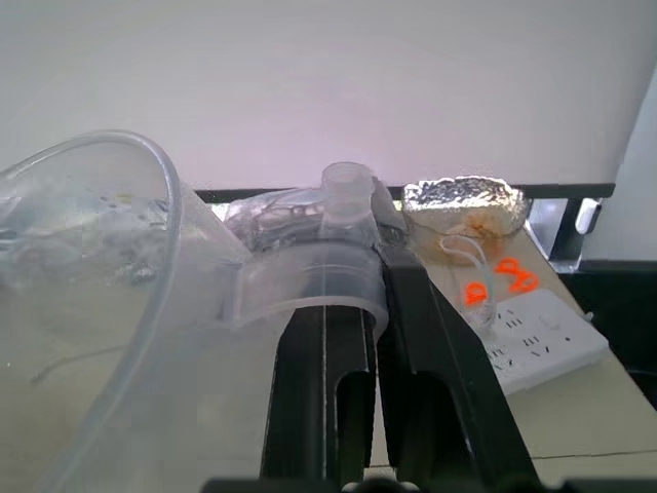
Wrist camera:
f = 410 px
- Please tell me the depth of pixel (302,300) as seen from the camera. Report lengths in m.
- 0.069 meters
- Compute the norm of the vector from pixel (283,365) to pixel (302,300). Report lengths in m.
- 0.012 meters
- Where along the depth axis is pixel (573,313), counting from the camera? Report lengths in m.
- 0.401 meters
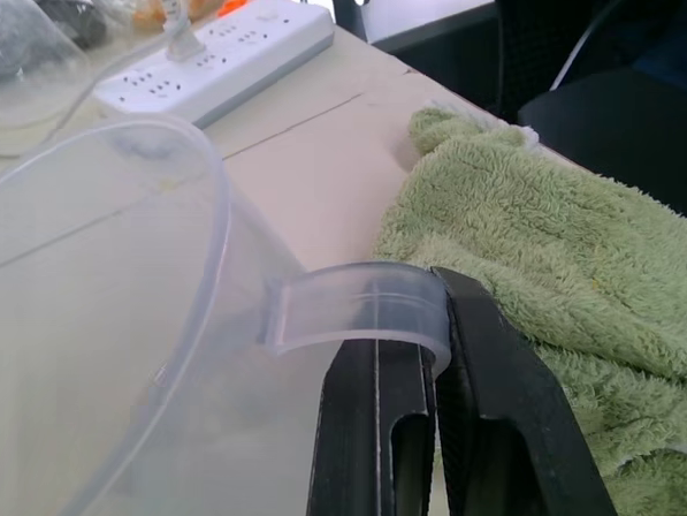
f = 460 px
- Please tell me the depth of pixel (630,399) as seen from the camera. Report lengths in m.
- 0.105 meters
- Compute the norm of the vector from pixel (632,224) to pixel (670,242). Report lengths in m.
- 0.013 meters
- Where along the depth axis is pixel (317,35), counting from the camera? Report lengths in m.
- 0.347 meters
